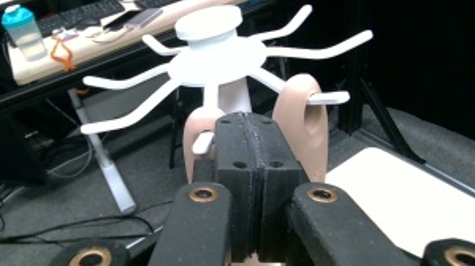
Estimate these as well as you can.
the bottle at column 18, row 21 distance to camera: 103.0 cm
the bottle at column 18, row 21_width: 8.5 cm
